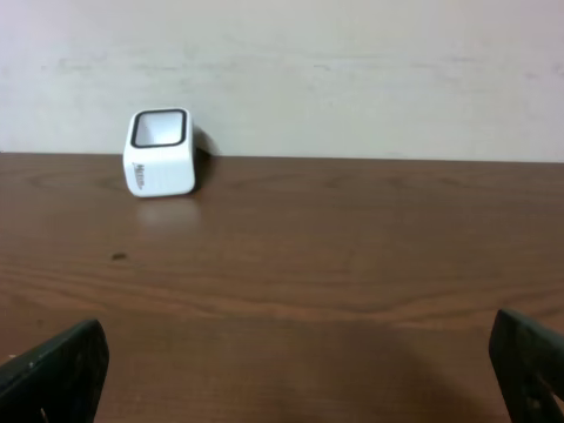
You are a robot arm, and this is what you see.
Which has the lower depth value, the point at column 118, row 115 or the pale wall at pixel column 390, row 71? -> Going with the pale wall at pixel column 390, row 71.
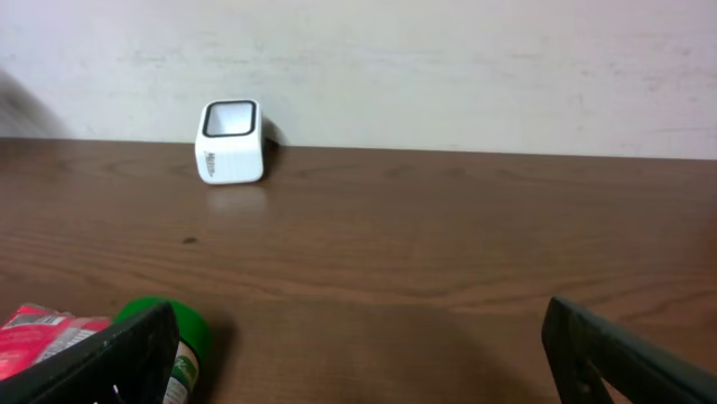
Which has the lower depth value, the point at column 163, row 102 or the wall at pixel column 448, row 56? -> Going with the wall at pixel column 448, row 56.
